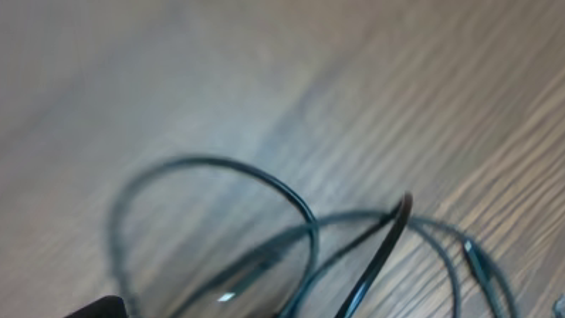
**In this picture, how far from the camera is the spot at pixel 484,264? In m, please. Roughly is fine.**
0.28 m

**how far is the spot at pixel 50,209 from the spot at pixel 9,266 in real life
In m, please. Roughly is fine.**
0.04 m

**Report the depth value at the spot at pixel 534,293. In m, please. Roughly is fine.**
0.28 m

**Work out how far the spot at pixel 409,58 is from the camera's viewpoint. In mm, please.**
307 mm

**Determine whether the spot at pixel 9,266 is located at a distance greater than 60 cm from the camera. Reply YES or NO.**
NO

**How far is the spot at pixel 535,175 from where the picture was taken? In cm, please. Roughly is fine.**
30 cm

